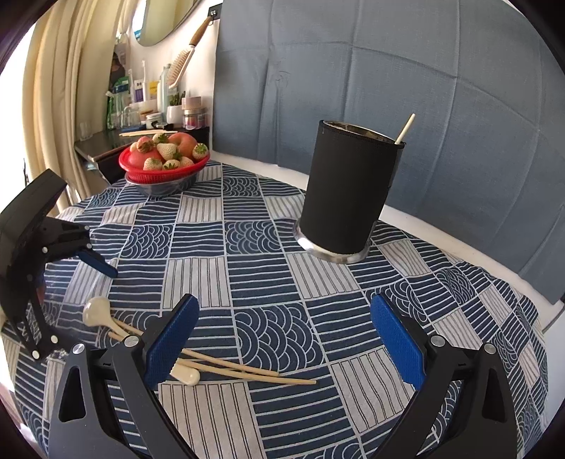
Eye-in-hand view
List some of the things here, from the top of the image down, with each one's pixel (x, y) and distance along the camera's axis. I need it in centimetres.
1. white plant pot: [174, 114], 52.0 cm
2. strawberry: [162, 137], 31.7 cm
3. red apple: [185, 143], 34.8 cm
4. strawberry: [144, 144], 29.1 cm
5. strawberry: [168, 151], 30.9 cm
6. strawberry: [200, 151], 35.0 cm
7. red apple: [137, 158], 29.1 cm
8. strawberry: [184, 161], 33.0 cm
9. strawberry: [150, 164], 28.2 cm
10. strawberry: [171, 164], 30.6 cm
11. black cylindrical container: [353, 169], 21.0 cm
12. red plastic basket: [136, 175], 28.1 cm
13. clear bowl: [165, 189], 32.8 cm
14. wooden chopstick: [201, 367], 14.7 cm

